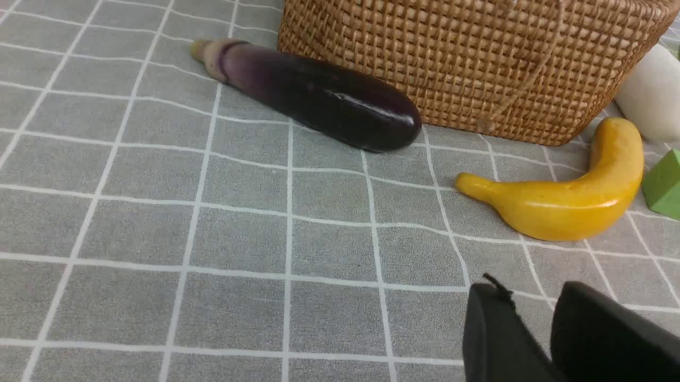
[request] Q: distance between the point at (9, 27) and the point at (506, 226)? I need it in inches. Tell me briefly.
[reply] Close to 13.3 inches.
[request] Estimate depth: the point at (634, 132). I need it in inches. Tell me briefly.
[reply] Estimated at 14.3 inches.
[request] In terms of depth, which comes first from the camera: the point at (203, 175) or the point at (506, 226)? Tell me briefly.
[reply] It's the point at (203, 175).
